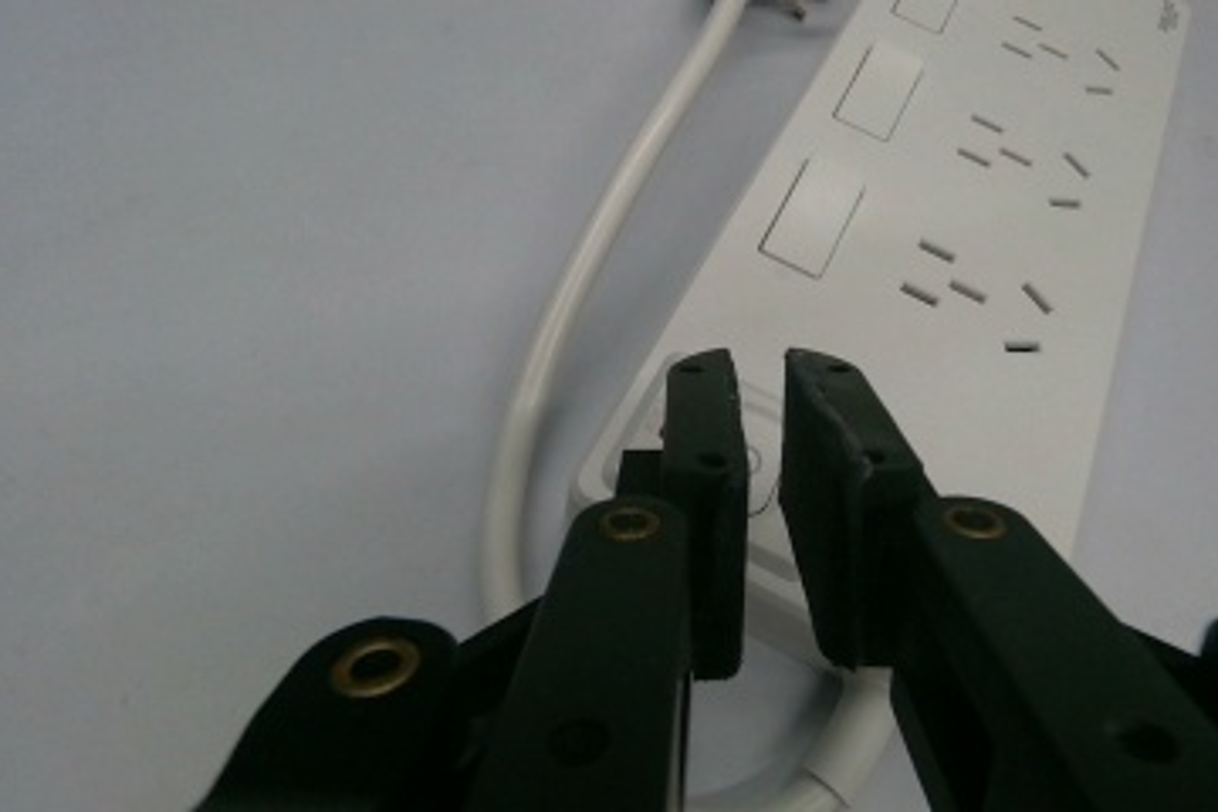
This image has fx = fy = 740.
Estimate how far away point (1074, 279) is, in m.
0.158
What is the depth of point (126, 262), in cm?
15.0
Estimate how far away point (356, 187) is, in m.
0.167
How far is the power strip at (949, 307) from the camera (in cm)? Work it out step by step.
True span ≈ 8.4 cm
Endpoints: (747, 187), (1105, 400)
Apparent span = √((1105 - 747)² + (400 - 187)²) = 417 px
Distance from the camera = focal length · true span / apparent span = 740 · 8.4 / 417 = 14.9 cm
